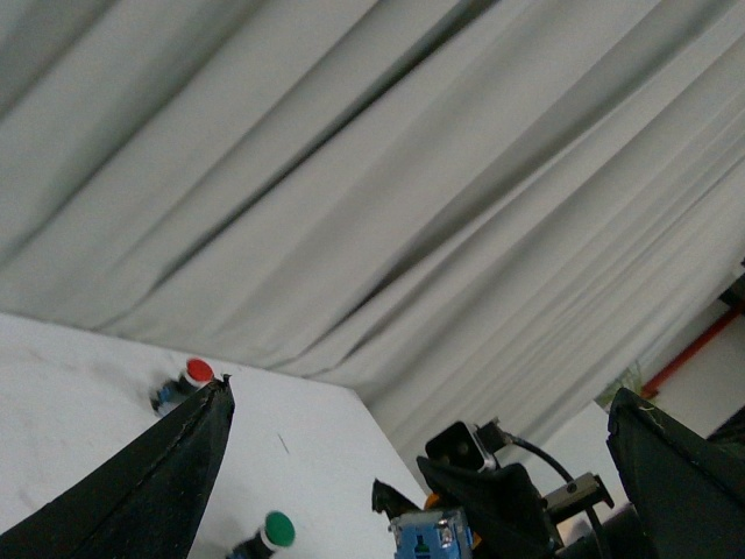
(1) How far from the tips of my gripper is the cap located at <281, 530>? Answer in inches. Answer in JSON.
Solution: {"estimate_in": 17.3}
